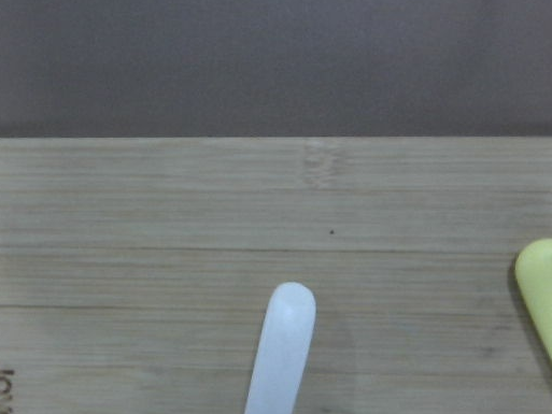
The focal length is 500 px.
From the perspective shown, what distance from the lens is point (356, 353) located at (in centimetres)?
18.4

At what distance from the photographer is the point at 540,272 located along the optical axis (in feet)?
0.57

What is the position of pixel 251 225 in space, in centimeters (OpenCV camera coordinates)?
(-0.9, 0.7, 18.3)

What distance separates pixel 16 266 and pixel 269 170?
0.334 ft

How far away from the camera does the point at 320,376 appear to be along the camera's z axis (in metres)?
0.18

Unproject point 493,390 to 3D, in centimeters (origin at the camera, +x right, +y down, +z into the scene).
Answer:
(7.8, 6.6, 18.5)

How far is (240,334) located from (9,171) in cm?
10.6

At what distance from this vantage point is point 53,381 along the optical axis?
185 mm

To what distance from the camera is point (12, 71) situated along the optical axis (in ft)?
0.64

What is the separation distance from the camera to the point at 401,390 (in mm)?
185

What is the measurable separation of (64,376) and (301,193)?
0.370ft

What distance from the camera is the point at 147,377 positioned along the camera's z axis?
185 mm

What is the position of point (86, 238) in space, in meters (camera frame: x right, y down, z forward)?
(-0.071, 0.012, 0.183)

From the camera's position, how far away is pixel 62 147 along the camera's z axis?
18.2 cm

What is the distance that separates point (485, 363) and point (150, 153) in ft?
0.47

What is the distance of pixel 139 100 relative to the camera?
0.20 metres

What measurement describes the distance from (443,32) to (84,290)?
6.68 inches

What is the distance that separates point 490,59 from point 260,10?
0.300 ft
